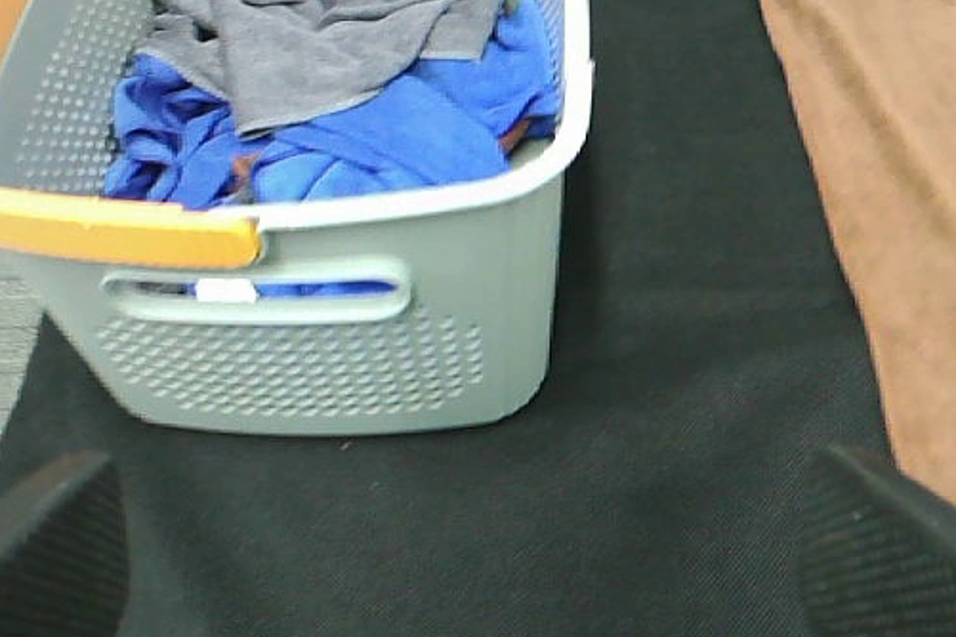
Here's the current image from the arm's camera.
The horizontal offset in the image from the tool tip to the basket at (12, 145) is 7.8 in to the left.
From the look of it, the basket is 16.8 in from the camera.
